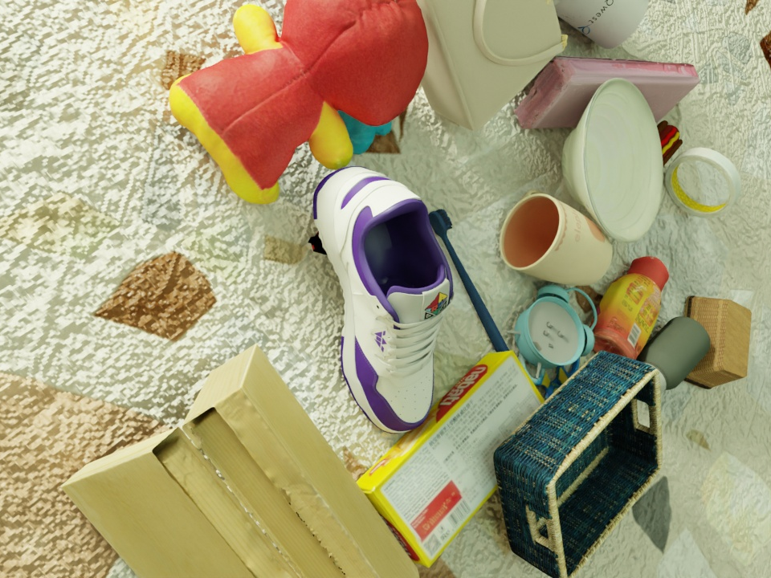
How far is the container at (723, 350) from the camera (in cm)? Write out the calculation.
Endpoints: (712, 297), (712, 388)
Real size ≈ 11.4 cm
Apparent size = 388 - 297 = 91 px
Focal length ≈ 740 px
Distance = focal length × real size / apparent size = 740 × 11.4 / 91 = 92.7 cm
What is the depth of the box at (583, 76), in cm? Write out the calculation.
Endpoints: (527, 92), (695, 85)
Real size ≈ 19.6 cm
Apparent size = √((695 - 527)² + (92 - 85)²) = 168 px
Distance = focal length × real size / apparent size = 740 × 19.6 / 168 = 86.3 cm
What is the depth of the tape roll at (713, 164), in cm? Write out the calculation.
Endpoints: (664, 181), (740, 181)
Real size ≈ 9.5 cm
Apparent size = 740 - 664 = 76 px
Distance = focal length × real size / apparent size = 740 × 9.5 / 76 = 92.5 cm
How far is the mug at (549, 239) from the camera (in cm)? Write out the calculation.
Endpoints: (503, 222), (611, 264)
Real size ≈ 12.4 cm
Apparent size = √((611 - 503)² + (264 - 222)²) = 116 px
Distance = focal length × real size / apparent size = 740 × 12.4 / 116 = 79.1 cm
